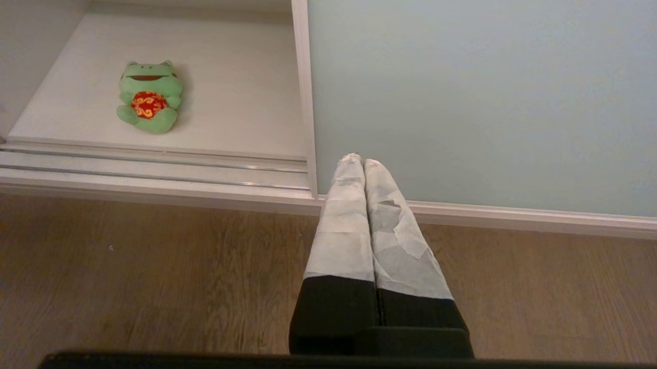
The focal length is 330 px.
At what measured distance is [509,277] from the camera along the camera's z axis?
70.0cm

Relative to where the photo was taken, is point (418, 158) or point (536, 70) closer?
point (536, 70)

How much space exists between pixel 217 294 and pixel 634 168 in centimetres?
78.2

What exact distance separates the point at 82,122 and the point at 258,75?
41.5 centimetres

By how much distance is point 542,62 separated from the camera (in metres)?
0.354

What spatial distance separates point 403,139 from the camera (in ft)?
1.600

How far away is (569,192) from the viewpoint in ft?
1.998

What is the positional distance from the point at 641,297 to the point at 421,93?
713mm

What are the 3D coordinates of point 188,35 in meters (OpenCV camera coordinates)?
(-0.380, -0.399, 0.878)

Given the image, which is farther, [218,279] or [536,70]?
[218,279]

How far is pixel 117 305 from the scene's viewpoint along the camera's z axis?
647 millimetres

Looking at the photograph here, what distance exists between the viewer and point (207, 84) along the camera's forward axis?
80.3 cm

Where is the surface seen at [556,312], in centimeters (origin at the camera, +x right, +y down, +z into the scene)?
(46.5, 26.3, 67.1)

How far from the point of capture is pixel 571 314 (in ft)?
2.199

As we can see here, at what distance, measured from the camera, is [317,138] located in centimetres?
50.2

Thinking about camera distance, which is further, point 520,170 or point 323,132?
point 520,170

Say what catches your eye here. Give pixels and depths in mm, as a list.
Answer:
- green plush (149,97): 701 mm
- sliding wardrobe door (482,97): 403 mm

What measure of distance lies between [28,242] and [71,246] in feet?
0.310
